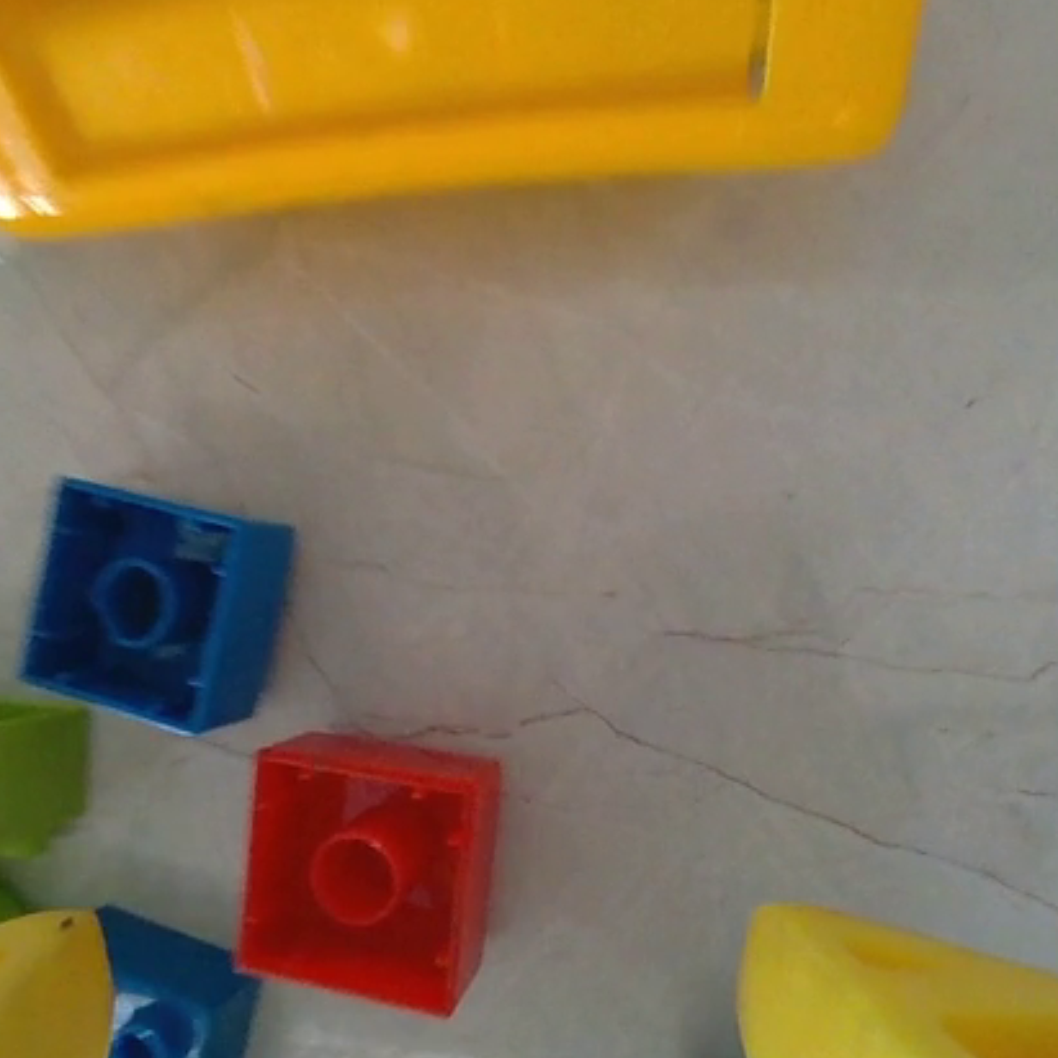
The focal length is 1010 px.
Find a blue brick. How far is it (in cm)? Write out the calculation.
Location: (163, 595)
Edges: (41, 587), (275, 638)
Span in the image = √((275 − 41)² + (638 − 587)²) = 239 px
Physical span ≈ 3.6 cm
Distance from the camera = focal length × physical span ÷ span in the image = 1010 × 3.6 ÷ 239 = 15.2 cm
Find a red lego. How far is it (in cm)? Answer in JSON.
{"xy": [374, 835], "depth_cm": 13.7}
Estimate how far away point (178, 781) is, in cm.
17.1
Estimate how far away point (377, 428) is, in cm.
16.0
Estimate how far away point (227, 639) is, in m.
0.146
